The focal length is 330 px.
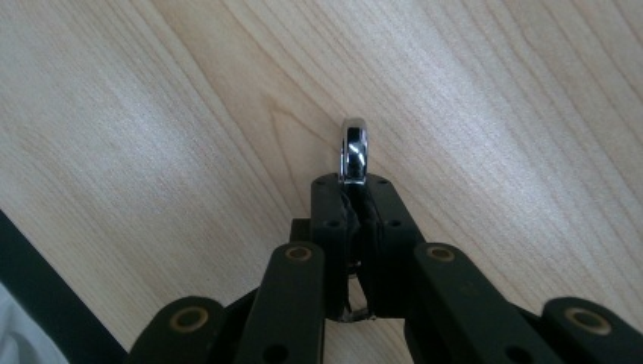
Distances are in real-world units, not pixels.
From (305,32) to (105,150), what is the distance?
7.9 cm

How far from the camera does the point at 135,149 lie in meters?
0.112

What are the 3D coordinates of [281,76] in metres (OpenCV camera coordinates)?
(-0.013, -0.034, 0.107)

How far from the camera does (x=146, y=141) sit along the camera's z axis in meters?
0.112

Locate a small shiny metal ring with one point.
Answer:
(354, 152)

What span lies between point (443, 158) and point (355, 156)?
0.134 ft

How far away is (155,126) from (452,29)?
10.2 centimetres

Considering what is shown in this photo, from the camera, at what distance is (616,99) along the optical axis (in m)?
0.103

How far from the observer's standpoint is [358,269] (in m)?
0.090

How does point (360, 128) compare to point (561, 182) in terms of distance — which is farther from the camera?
point (561, 182)

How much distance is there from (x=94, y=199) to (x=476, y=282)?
12.2cm

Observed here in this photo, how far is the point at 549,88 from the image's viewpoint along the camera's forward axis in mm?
103

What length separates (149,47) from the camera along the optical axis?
0.353ft

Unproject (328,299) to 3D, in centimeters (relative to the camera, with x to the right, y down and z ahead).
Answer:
(0.2, 2.8, 7.9)

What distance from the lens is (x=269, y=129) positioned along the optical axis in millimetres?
109

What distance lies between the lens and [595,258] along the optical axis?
110 millimetres
